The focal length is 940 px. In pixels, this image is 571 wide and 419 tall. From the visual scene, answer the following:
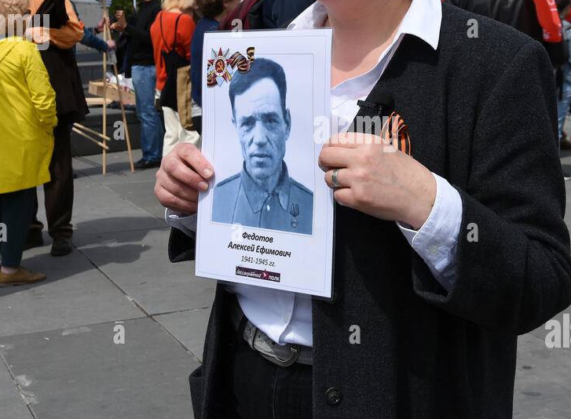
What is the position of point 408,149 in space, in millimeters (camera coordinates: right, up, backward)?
(205, 100, -1553)

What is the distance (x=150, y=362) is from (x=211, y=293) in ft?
4.17

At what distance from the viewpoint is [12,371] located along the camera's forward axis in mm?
4987

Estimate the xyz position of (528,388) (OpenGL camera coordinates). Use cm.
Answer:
(119, -88, -460)

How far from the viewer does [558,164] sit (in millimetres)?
1561

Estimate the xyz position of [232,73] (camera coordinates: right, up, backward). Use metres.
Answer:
(-0.09, 0.24, -1.64)

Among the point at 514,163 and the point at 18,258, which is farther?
the point at 18,258

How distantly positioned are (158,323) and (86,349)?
542 millimetres

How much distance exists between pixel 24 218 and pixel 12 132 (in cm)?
60

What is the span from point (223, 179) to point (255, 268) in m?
0.17

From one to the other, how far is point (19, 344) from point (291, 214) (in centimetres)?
416

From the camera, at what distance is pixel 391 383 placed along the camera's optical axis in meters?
1.57

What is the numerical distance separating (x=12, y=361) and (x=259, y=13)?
2256mm

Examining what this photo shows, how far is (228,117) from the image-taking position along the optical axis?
1657 millimetres

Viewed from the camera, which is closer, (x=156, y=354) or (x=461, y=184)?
(x=461, y=184)

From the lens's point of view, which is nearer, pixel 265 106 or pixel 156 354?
pixel 265 106

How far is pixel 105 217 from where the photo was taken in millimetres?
8879

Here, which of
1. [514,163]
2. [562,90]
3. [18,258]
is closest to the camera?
[514,163]

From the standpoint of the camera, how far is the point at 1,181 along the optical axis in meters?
6.43

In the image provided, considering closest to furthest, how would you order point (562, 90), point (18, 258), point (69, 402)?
point (69, 402) < point (18, 258) < point (562, 90)

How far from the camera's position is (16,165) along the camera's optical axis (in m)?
6.47

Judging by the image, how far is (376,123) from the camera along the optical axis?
5.15 ft

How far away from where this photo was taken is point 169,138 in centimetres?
1051
